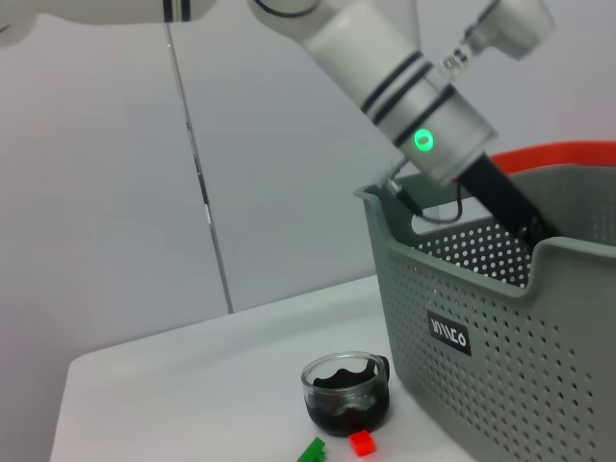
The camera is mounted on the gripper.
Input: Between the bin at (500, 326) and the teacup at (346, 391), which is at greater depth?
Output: teacup
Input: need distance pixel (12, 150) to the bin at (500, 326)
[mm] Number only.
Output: 681
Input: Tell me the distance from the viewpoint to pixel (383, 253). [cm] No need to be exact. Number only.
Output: 53
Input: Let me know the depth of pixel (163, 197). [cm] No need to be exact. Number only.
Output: 84
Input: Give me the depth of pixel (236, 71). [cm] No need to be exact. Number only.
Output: 84
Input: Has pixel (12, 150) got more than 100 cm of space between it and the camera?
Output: no
